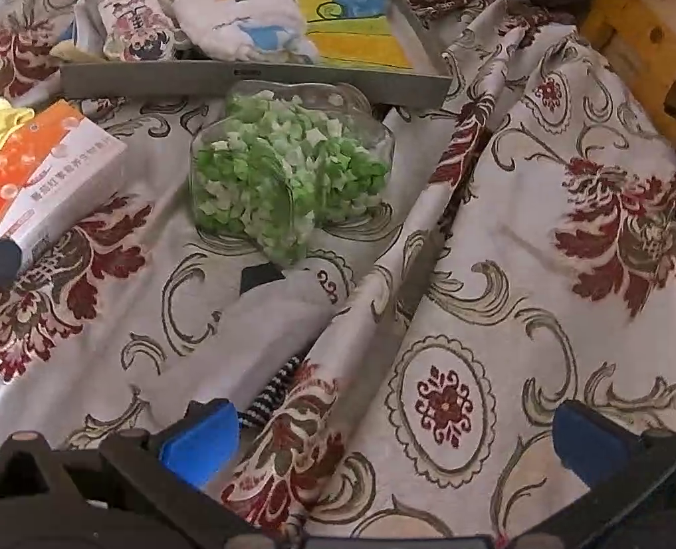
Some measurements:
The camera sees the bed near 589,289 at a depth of 301 millimeters.
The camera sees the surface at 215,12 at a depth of 372 millimeters.
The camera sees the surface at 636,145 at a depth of 409 millimeters.
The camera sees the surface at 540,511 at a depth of 233 millimeters.
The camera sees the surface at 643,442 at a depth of 79 millimeters.
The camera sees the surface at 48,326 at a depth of 265 millimeters.
